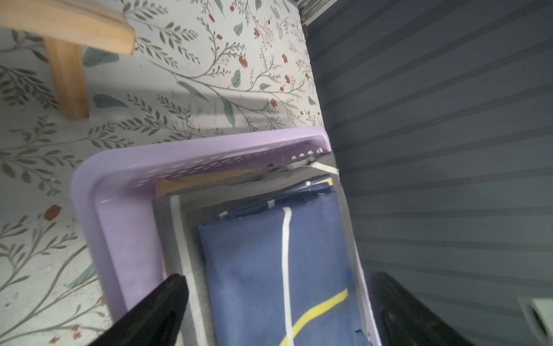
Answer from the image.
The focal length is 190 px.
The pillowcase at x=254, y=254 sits 0.047 metres from the gripper's fingertips.
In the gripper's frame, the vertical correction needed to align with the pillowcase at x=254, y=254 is 0.025 metres down.
